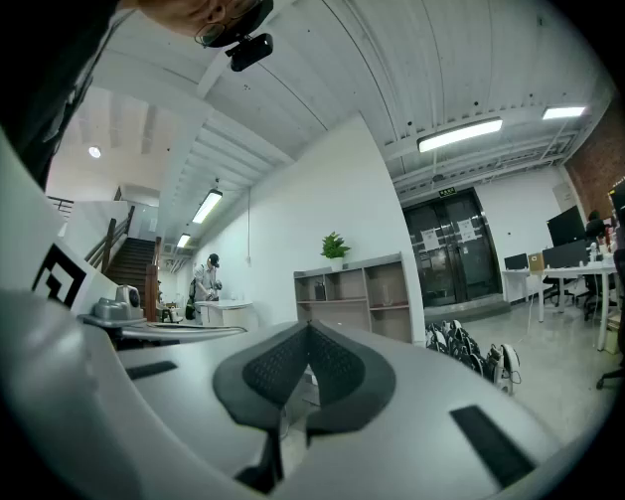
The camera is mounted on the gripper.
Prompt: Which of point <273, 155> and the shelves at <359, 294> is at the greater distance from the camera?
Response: point <273, 155>

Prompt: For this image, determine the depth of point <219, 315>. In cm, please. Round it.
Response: 153

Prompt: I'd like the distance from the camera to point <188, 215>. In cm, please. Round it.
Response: 272

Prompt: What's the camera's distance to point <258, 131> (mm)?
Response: 1344

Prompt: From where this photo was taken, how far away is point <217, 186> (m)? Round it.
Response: 2.14

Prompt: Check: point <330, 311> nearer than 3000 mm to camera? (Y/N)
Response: Y

